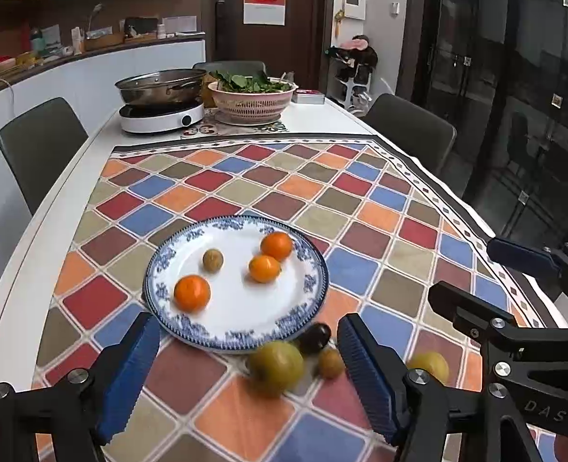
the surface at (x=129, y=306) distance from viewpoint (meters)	0.30
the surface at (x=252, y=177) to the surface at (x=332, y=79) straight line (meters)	2.01
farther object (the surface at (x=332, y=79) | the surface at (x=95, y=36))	surface at (x=332, y=79)
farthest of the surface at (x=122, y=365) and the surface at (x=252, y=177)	surface at (x=252, y=177)
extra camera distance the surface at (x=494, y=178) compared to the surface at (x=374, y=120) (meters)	0.33
